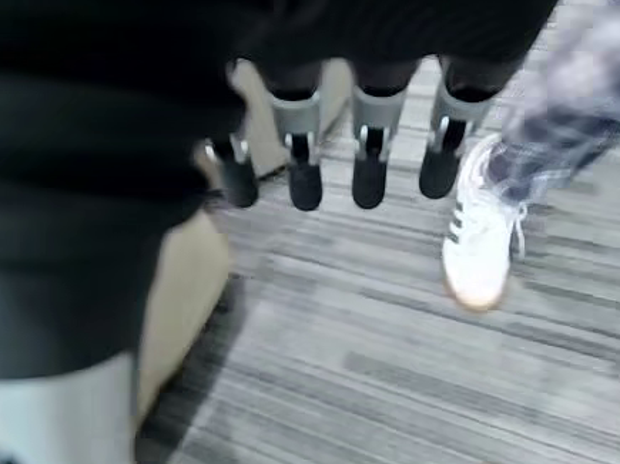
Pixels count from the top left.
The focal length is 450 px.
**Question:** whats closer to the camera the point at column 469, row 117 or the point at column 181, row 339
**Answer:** The point at column 469, row 117

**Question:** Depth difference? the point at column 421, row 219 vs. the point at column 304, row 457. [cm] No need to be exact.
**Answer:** 17 centimeters

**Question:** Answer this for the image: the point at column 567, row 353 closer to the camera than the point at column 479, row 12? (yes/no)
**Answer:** No

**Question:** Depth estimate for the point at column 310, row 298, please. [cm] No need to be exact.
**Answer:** 68 centimeters

